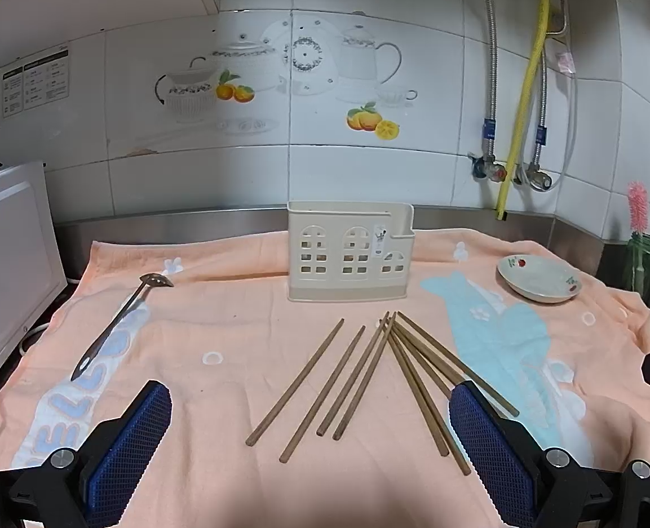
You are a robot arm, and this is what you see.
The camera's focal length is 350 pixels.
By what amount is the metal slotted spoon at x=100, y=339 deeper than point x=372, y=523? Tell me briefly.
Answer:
Depth difference is 17.2 cm.
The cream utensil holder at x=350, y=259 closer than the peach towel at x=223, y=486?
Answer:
No
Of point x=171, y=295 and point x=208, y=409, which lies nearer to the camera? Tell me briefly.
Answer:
It's point x=208, y=409.
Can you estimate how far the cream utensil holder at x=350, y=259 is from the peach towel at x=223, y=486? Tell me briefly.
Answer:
Close to 35.7 cm.
